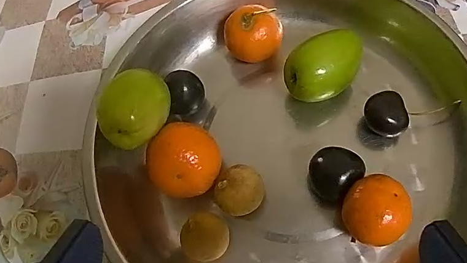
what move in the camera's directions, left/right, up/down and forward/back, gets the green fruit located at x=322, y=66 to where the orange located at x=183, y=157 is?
Left 7.4 cm / down 4.9 cm / back 2.0 cm.
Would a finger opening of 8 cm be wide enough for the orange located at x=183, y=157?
Yes.
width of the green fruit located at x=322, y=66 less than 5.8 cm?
Yes.
